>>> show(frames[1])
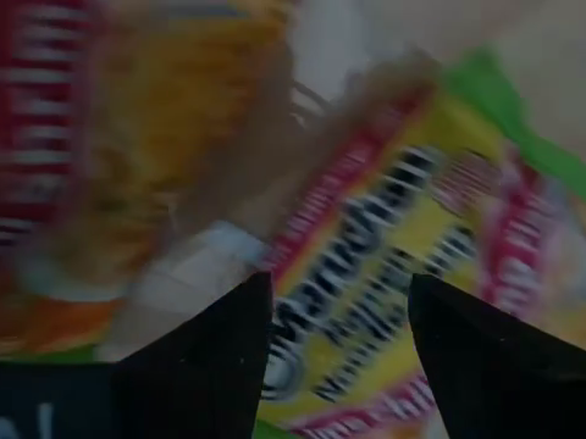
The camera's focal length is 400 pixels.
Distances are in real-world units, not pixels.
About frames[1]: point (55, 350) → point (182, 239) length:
0.06m
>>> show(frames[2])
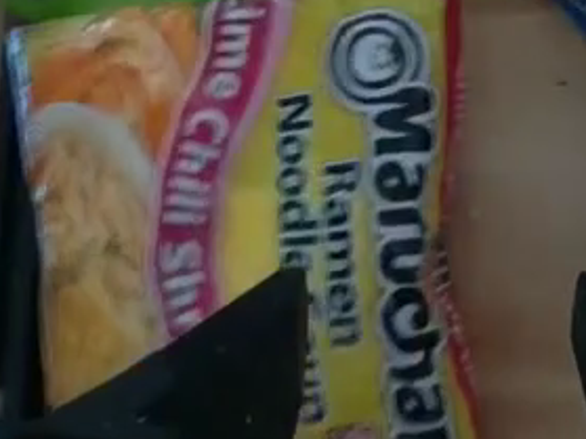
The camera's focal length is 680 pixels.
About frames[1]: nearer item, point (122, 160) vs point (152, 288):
point (122, 160)
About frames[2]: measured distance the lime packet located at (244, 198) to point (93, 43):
0.05m
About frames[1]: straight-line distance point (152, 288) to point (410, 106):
0.12m
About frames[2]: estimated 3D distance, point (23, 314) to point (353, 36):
0.12m
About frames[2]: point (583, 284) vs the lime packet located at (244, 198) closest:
point (583, 284)
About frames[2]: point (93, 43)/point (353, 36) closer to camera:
point (353, 36)
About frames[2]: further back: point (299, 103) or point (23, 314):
point (23, 314)
